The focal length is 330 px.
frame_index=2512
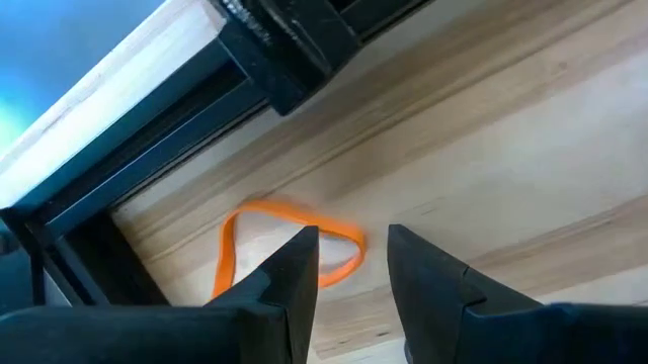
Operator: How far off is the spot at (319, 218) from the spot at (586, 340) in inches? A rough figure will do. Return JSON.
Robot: {"value_in": 3}
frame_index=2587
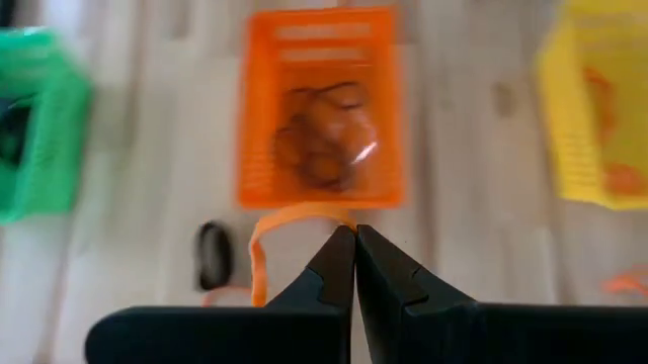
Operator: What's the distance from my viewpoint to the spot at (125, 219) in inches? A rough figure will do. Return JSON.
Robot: {"value_in": 11}
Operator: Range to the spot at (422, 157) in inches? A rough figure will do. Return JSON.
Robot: {"value_in": 11}
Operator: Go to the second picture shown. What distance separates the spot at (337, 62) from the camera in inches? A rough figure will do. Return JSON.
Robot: {"value_in": 11}
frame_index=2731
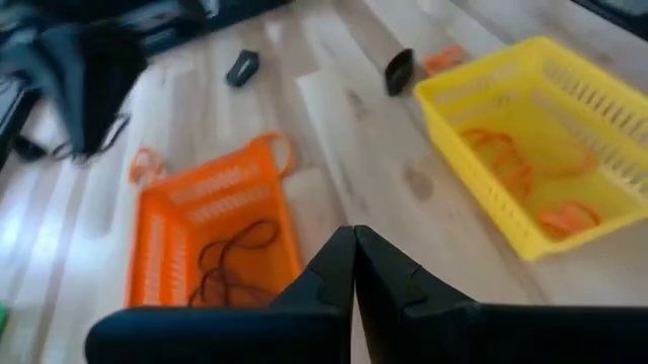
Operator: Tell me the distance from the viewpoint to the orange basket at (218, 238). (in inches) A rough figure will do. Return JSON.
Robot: {"value_in": 11}
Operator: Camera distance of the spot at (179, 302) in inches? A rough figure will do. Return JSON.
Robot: {"value_in": 9}
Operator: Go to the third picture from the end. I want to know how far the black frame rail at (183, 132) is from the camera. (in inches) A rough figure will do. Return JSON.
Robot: {"value_in": 4}
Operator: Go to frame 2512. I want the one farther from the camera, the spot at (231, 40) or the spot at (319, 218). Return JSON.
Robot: {"value": "spot at (319, 218)"}
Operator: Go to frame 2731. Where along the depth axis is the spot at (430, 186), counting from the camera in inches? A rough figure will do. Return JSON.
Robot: {"value_in": 10}
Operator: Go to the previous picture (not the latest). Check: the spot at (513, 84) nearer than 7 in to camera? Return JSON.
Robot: {"value": false}
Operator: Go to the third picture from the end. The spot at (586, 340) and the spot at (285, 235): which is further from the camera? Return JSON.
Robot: {"value": "spot at (285, 235)"}
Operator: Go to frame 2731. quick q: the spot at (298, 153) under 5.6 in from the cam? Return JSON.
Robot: {"value": false}
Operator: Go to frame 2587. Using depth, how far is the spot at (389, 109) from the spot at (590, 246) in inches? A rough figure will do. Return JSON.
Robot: {"value_in": 8}
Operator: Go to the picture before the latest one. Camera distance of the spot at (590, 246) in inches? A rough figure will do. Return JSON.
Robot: {"value_in": 10}
